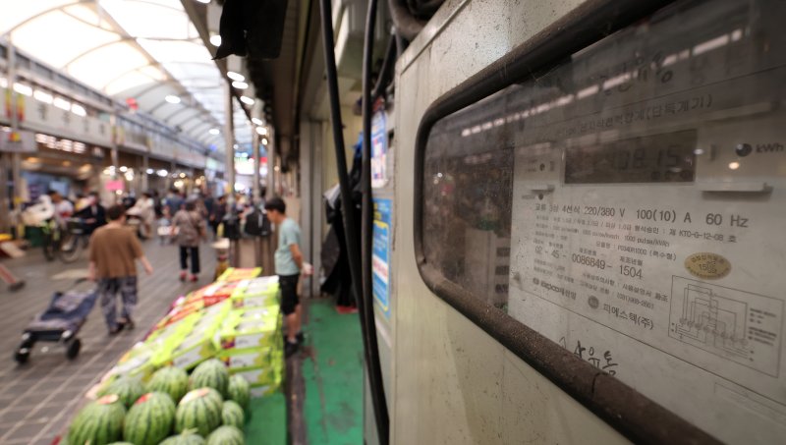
the man in blue shirt longest dimension: 159 centimeters.
